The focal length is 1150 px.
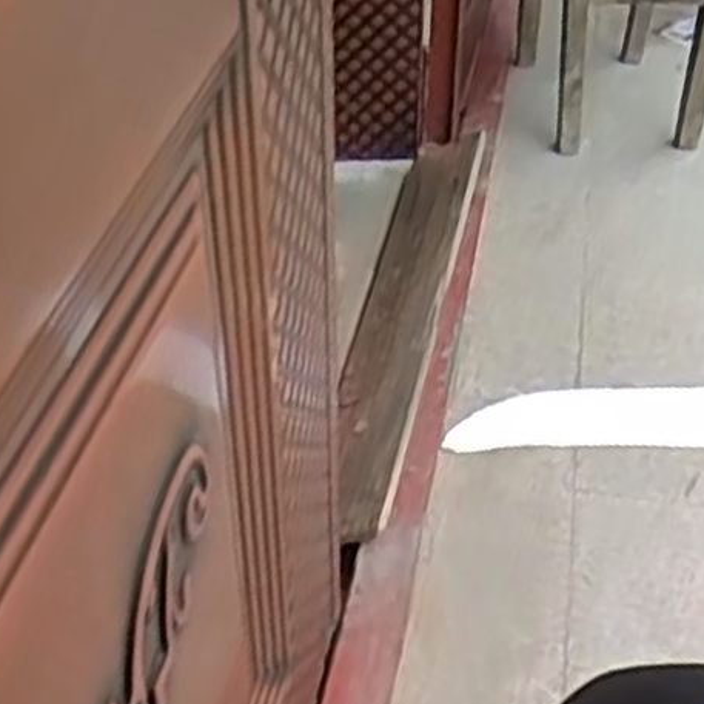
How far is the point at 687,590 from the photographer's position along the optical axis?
1.02m

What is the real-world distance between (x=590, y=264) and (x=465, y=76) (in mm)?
378

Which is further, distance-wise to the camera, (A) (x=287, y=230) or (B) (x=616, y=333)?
(B) (x=616, y=333)

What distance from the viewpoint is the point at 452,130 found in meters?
1.62

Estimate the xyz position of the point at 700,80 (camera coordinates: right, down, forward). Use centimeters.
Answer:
(46.9, -36.5, 152.3)

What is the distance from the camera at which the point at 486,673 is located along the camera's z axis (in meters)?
0.96

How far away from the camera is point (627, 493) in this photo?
43.88 inches

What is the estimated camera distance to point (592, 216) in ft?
4.82

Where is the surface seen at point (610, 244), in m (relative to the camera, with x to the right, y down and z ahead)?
(0.324, -0.135, 1.423)

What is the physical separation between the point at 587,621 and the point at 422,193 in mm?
676

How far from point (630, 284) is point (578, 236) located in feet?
0.36

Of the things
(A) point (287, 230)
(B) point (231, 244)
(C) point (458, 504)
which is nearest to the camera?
(B) point (231, 244)

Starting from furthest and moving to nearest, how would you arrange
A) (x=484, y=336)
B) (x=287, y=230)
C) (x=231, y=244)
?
(x=484, y=336) > (x=287, y=230) > (x=231, y=244)

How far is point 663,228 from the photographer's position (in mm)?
1459

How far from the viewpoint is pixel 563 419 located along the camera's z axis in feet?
3.89

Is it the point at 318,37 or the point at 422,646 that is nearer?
the point at 318,37

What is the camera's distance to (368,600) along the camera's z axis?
3.327ft

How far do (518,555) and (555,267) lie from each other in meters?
0.45

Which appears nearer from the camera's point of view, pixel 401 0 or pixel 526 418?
pixel 526 418

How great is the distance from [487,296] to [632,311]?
0.551 feet

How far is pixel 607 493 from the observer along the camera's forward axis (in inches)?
43.79

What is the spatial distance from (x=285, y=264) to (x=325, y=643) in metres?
0.45

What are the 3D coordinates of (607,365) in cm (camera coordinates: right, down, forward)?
(28.2, 1.5, 125.8)
